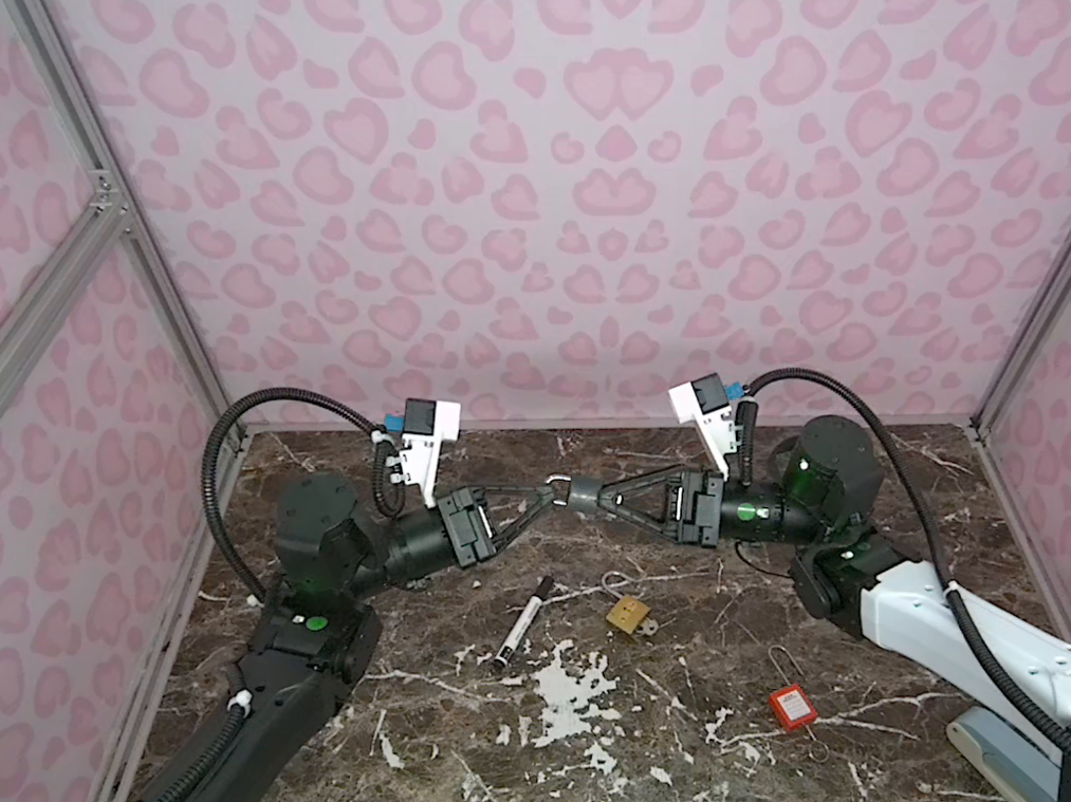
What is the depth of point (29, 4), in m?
0.786
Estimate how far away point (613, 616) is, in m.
1.003
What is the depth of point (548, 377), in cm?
120.4
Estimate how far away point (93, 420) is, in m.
0.942
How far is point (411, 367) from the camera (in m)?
1.179
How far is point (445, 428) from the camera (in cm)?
65.7
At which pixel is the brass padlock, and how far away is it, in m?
(629, 613), 1.001 m
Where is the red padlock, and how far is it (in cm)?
(792, 706), 91.8 cm
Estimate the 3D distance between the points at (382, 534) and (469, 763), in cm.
37.3
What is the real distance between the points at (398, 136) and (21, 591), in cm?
64.6
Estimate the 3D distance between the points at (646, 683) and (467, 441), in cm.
47.2
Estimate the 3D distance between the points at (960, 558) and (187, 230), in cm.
110.1
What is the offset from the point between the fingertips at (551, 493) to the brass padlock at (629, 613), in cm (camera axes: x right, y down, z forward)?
9.2, 15.2, 31.2
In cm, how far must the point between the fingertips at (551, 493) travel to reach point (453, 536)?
10.7
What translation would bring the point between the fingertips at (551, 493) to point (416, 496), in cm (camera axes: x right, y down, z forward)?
-11.1, 0.2, -3.7
